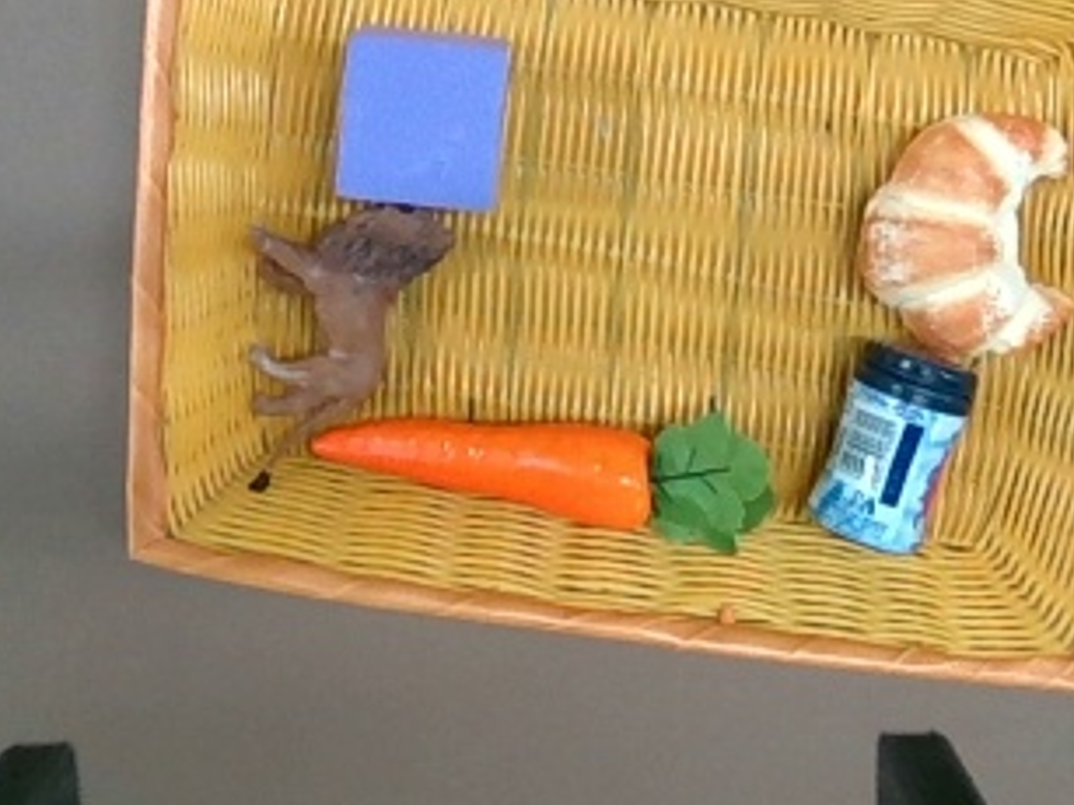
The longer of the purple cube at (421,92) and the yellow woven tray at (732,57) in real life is the yellow woven tray.
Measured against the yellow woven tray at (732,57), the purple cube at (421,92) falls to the left in the image.
